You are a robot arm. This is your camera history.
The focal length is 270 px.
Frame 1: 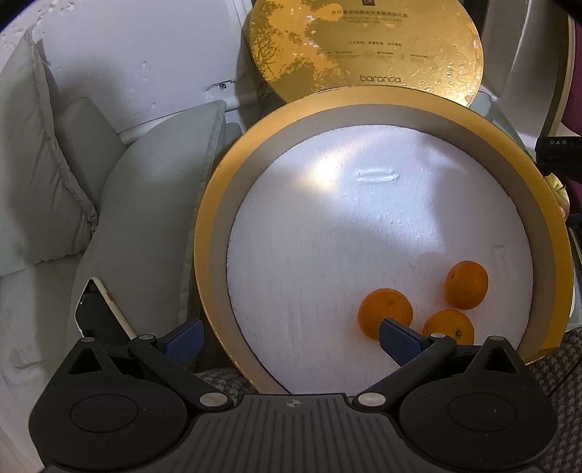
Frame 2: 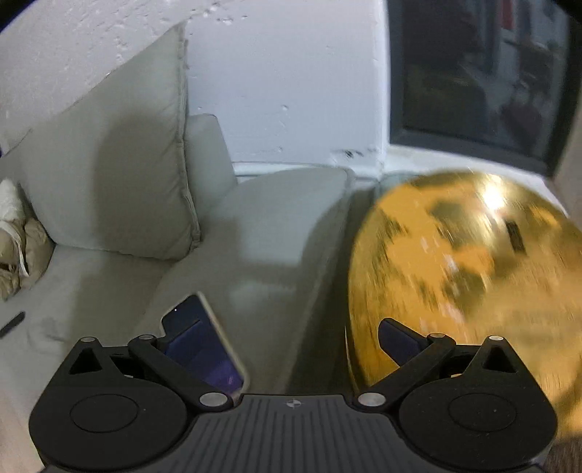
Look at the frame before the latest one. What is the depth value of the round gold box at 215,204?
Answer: 24.5 centimeters.
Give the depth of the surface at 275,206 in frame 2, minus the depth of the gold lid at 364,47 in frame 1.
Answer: 15.9 centimeters.
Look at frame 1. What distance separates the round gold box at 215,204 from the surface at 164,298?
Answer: 12.3 centimeters.
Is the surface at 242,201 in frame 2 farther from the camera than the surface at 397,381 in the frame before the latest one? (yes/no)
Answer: Yes.
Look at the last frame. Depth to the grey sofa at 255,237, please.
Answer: 40.7 centimeters.
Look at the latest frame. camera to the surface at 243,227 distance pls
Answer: 42.9 centimeters.
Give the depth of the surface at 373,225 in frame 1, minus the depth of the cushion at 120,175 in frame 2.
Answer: -15.7 centimeters.
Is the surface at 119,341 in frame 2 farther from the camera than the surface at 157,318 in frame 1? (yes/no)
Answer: Yes.
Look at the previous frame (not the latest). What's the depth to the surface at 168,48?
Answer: 31.8 centimeters.
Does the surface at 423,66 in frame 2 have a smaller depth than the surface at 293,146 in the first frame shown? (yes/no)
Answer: No.
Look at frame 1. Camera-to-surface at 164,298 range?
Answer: 27.5 centimeters.
